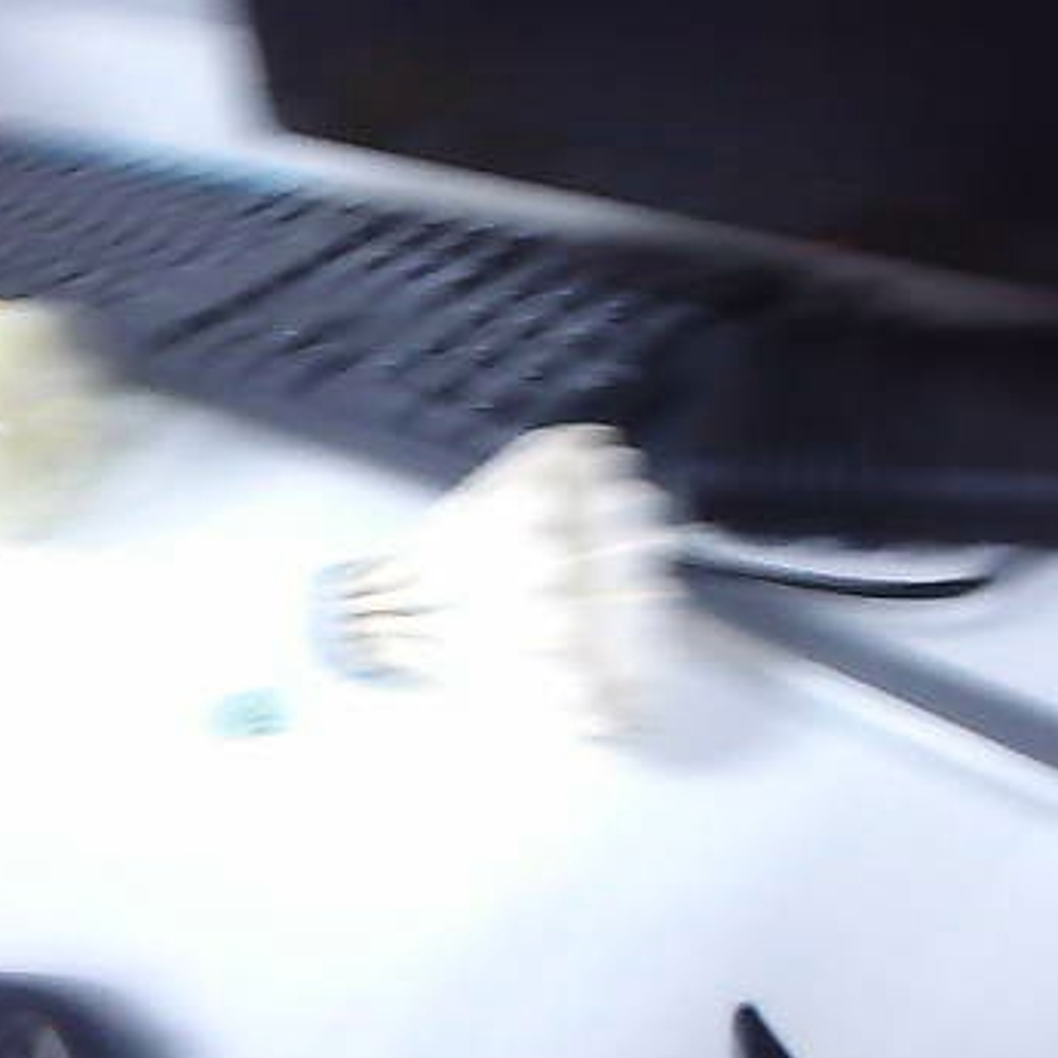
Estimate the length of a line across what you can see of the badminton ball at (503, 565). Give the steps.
Physical size ≈ 6.4 cm
Edge pixels: (470, 695), (538, 431)
Size in pixels = √((538 - 470)² + (695 - 431)²) = 273 px
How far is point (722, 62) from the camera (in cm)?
29.9
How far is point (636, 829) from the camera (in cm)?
28.5
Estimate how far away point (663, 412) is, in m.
0.373
